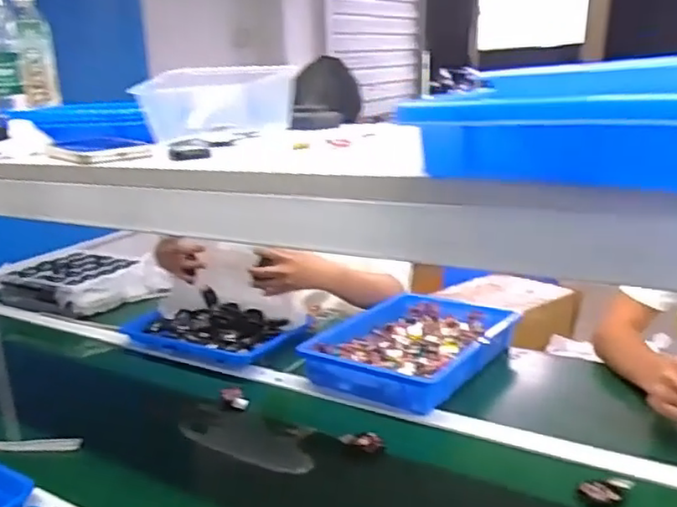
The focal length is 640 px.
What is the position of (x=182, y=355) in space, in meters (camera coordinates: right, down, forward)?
(-0.295, 0.192, 1.147)

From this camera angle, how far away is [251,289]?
47.15 inches

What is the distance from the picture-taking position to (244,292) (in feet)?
3.960

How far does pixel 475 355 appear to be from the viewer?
39.82 inches

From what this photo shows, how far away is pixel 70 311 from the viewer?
128.3 cm

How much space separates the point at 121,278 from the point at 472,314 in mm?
761

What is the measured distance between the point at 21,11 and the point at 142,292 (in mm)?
653

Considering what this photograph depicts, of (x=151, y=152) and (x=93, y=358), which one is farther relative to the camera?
(x=93, y=358)

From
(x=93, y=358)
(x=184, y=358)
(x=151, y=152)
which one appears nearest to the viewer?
(x=151, y=152)

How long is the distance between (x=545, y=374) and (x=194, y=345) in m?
0.617

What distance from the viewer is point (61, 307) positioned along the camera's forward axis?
1.279m

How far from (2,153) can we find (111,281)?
0.791 m

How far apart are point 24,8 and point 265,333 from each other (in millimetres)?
635

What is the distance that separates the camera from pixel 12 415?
59.33 inches

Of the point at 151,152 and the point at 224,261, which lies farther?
the point at 224,261

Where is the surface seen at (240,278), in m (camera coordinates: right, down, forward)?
(-0.194, 0.052, 1.207)

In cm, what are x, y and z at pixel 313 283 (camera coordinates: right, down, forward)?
(-5.1, 5.8, 114.1)

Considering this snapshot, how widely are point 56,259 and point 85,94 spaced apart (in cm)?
79.2

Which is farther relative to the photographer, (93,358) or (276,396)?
(93,358)

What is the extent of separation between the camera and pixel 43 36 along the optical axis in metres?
0.985

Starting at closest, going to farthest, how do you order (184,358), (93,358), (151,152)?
(151,152) < (184,358) < (93,358)

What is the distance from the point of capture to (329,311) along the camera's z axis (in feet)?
4.450

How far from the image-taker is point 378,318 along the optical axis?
1186 millimetres
